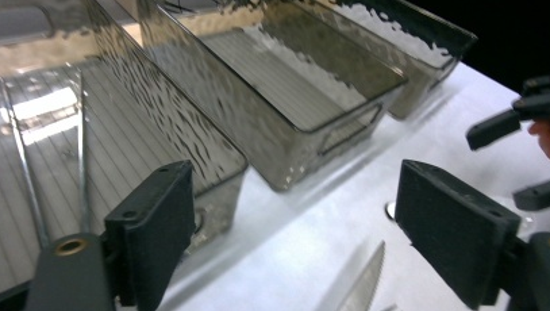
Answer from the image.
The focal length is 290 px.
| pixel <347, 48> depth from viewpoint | 12.4 in |
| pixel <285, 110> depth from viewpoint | 13.0 in |
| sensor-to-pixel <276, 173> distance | 9.6 in |
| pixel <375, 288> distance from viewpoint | 7.9 in |
